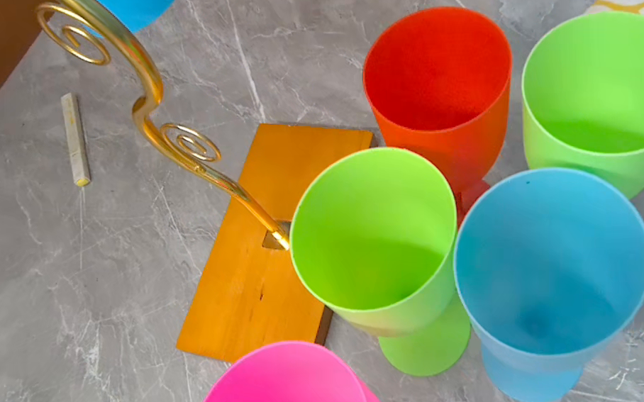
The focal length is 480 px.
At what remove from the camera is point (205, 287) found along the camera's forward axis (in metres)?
0.429

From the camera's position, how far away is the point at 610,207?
0.659ft

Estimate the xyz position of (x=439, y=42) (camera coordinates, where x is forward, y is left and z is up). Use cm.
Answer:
(29.1, -7.3, 8.9)

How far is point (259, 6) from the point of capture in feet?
2.016

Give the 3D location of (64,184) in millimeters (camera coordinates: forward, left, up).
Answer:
(584, 271, 12)

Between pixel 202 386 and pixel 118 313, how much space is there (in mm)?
118

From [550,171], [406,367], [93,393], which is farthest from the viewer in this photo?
[93,393]

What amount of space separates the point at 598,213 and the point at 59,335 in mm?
479

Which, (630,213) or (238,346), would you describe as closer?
(630,213)

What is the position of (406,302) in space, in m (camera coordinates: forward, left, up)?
(0.207, -0.038, -0.043)

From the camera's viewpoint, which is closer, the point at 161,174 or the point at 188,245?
the point at 188,245

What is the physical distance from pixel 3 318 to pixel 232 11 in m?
0.394

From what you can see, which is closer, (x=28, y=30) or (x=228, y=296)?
(x=228, y=296)

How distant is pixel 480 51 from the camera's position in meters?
0.281

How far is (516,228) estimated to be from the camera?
23.8 centimetres

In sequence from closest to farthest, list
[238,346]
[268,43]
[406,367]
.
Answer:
[406,367]
[238,346]
[268,43]

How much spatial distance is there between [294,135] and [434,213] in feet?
0.766

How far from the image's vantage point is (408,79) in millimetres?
305

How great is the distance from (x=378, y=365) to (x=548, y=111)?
21.3 centimetres

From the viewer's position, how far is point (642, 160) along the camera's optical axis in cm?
20.3

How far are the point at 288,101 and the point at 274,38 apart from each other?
0.303 feet

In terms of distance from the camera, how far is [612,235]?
0.209 m

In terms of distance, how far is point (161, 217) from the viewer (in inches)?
20.18
